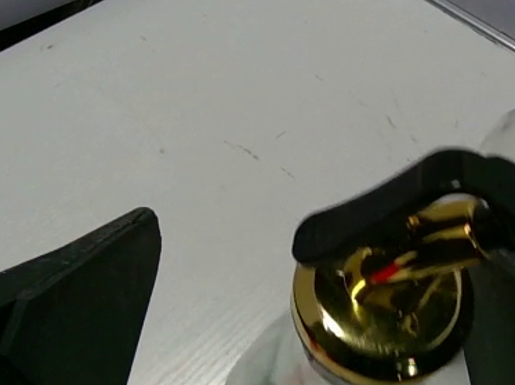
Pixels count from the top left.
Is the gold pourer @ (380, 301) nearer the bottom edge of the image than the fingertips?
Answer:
yes
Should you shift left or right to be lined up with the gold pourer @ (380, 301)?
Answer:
right
